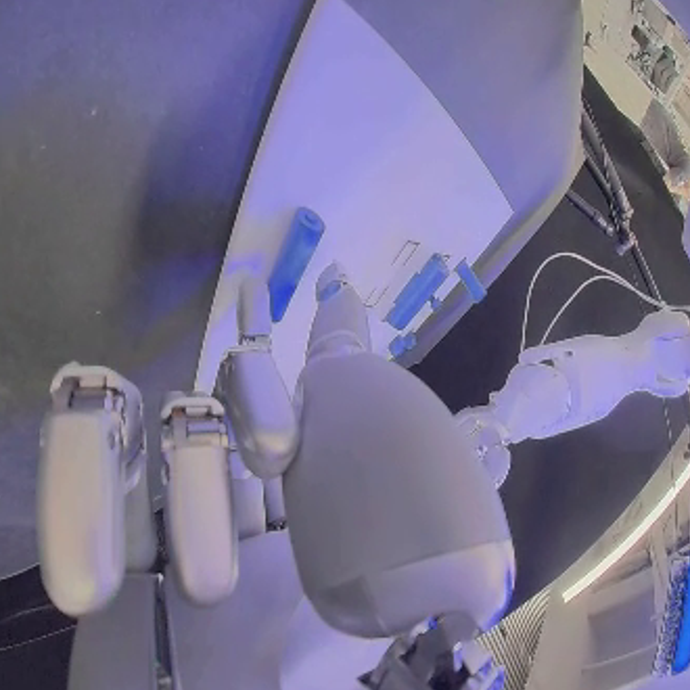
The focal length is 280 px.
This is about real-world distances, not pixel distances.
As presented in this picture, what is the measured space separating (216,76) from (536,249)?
85.8 centimetres

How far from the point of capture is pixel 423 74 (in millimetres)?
106

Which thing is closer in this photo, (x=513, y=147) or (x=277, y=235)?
(x=277, y=235)

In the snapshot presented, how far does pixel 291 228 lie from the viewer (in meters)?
0.117

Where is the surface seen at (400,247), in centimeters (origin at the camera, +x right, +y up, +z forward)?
(4.2, 5.8, 20.4)

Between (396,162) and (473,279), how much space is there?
0.206m

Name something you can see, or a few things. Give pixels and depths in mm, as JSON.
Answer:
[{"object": "blue bar", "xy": [293, 264], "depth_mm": 122}, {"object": "board", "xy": [385, 134], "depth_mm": 121}]

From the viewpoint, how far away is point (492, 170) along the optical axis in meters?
0.219

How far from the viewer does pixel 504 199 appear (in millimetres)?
296

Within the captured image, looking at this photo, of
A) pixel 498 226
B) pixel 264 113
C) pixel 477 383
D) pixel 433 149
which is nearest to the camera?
pixel 264 113

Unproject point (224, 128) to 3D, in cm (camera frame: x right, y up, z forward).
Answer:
(-3.7, 5.6, 7.5)

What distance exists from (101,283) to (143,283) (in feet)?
0.057

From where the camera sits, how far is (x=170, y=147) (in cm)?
6.7

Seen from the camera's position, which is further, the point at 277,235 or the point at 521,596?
the point at 521,596

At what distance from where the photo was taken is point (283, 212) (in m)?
0.117

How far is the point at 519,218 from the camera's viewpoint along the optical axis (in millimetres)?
417

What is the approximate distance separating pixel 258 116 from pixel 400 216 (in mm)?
118

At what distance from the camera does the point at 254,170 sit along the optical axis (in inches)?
3.69
